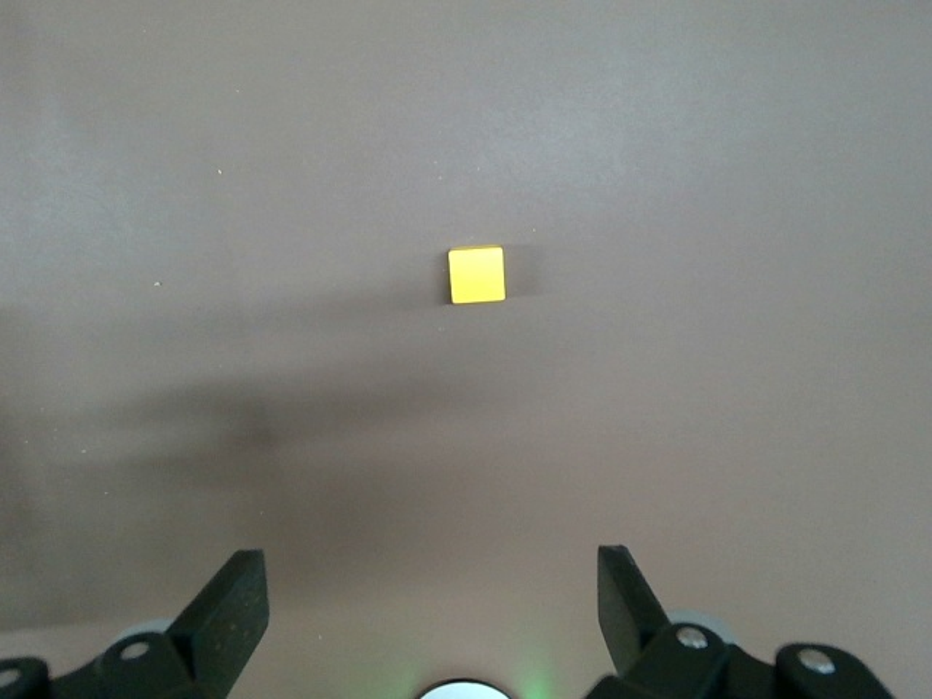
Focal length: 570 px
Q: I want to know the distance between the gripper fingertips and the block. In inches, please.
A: 16.1 in
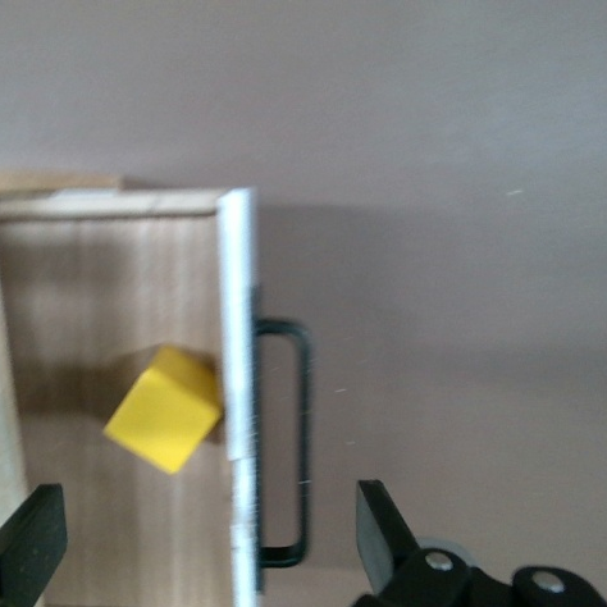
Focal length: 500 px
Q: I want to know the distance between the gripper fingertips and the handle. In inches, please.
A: 7.1 in
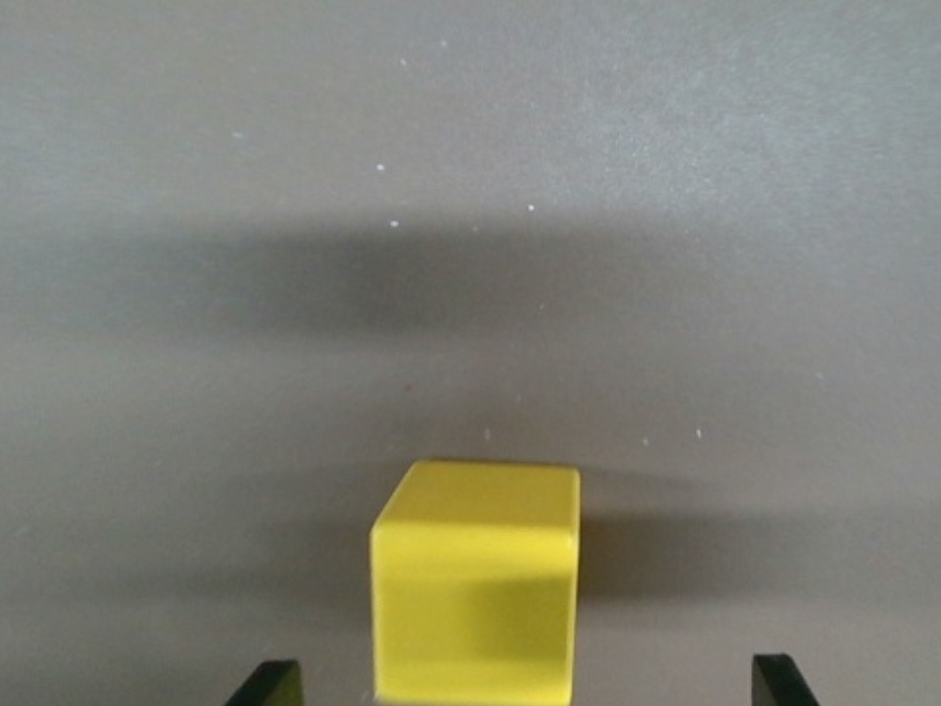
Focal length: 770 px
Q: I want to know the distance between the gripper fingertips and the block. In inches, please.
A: 1.4 in
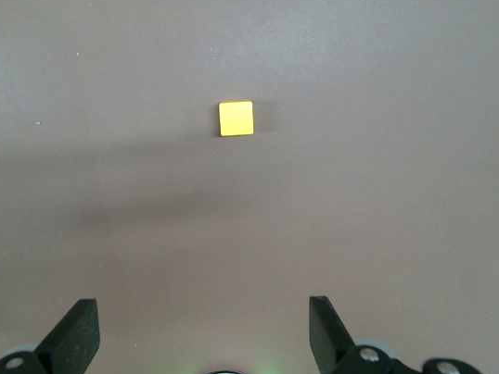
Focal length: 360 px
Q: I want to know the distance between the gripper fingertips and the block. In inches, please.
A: 16.8 in
